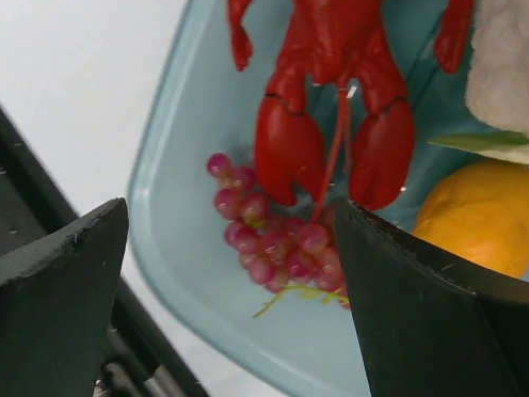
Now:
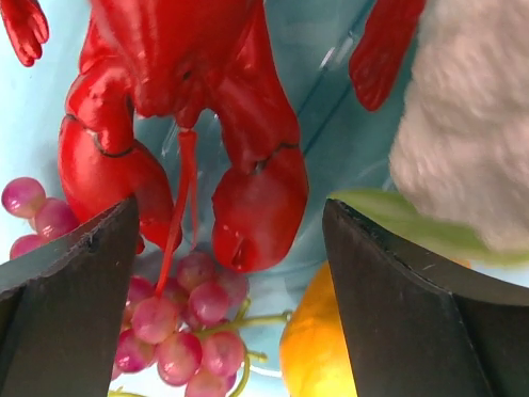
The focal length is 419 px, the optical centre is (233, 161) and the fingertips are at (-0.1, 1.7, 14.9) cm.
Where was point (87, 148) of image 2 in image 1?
[282, 110]
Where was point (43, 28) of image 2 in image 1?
[251, 48]
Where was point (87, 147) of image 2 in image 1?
[282, 109]
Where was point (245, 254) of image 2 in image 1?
[374, 188]
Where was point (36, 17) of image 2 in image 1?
[250, 42]
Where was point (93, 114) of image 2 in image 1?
[285, 89]
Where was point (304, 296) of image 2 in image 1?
[422, 208]
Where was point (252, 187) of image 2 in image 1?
[381, 123]
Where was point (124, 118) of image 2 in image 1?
[302, 92]
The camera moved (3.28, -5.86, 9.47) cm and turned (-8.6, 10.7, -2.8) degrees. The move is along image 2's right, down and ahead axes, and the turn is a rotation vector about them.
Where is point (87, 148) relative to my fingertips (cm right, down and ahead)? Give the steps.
Same point in image 1: (282, 110)
Lens distortion: small
With the camera's turn undone = (282, 110) rotated by (8.6, -10.7, 2.8) degrees = (208, 45)
Parallax in x = 208 - 87 = 121 px
Pixels from centre = 208 - 233 = -25 px
Depth = (focal length * move right - pixels from centre * move ahead) / parallax = (419 * 3.28 - (-25) * 9.47) / 121 = (1374.32 - (-236.75)) / 121 = 1611.07 / 121 = 13.3 cm
Right of the camera = (x - centre x) * depth / focal length = (87 - 233) * 13.3 / 419 = -4.6 cm
Down from the camera = (y - centre y) * depth / focal length = (148 - 161) * 13.3 / 419 = -0.4 cm
From the fingertips = (right, down, depth) - fingertips = (-4.6, -0.4, 13.3) - (-0.1, 1.7, 14.9) = (-4.5, -2.1, -1.6) cm
Between the fingers? no
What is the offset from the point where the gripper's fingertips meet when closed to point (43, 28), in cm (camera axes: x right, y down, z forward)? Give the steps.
Same point in image 1: (251, 48)
Lens distortion: small
With the camera's turn undone = (251, 48) rotated by (8.6, -10.7, 2.8) degrees = (179, -25)
Parallax in x = 179 - 43 = 136 px
Pixels from centre = 179 - 233 = -54 px
Depth = (focal length * move right - pixels from centre * move ahead) / parallax = (419 * 3.28 - (-54) * 9.47) / 136 = (1374.32 - (-511.38)) / 136 = 1885.7 / 136 = 13.9 cm
Right of the camera = (x - centre x) * depth / focal length = (43 - 233) * 13.9 / 419 = -6.3 cm
Down from the camera = (y - centre y) * depth / focal length = (28 - 161) * 13.9 / 419 = -4.4 cm
From the fingertips = (right, down, depth) - fingertips = (-6.3, -4.4, 13.9) - (-0.1, 1.7, 14.9) = (-6.2, -6.1, -1.0) cm
Between the fingers? no
